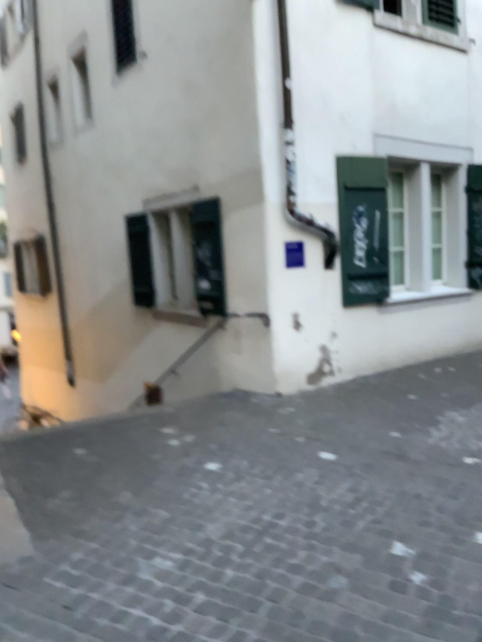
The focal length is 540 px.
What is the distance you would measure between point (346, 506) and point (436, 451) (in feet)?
3.87

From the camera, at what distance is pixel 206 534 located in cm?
280

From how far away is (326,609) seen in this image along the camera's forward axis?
2166 mm

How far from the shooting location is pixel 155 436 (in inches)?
178

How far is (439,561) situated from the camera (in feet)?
8.24

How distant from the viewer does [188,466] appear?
3.77 meters

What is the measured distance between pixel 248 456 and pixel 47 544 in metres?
1.54

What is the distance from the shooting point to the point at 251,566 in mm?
2480

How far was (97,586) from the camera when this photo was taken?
7.79 feet

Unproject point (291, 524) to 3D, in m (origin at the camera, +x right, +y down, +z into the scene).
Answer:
(0.27, 1.12, 2.87)

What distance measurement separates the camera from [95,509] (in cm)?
318

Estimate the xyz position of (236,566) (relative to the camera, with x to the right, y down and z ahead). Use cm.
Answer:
(-2, 117, 249)

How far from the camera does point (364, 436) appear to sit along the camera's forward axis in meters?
4.24

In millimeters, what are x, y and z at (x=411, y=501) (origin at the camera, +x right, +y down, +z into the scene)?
(994, 1087, 3119)
